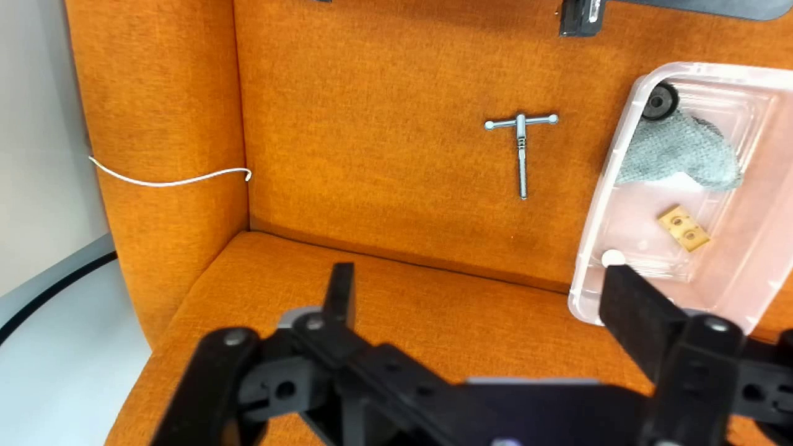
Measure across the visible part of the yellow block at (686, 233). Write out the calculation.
True span ≈ 8.3 cm
Edge pixels: (666, 210), (699, 247)
Span in pixels = √((699 - 666)² + (247 - 210)²) = 50 px
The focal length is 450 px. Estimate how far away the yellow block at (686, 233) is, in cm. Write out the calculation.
Depth = focal length · true span / span in pixels = 450 · 8.3 / 50 = 74.7 cm
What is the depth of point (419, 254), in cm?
90.9
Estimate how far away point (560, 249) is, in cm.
84.0
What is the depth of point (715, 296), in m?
0.76
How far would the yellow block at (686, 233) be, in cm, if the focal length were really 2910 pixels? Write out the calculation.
Depth = focal length · true span / span in pixels = 2910 · 8.3 / 50 = 483.1 cm
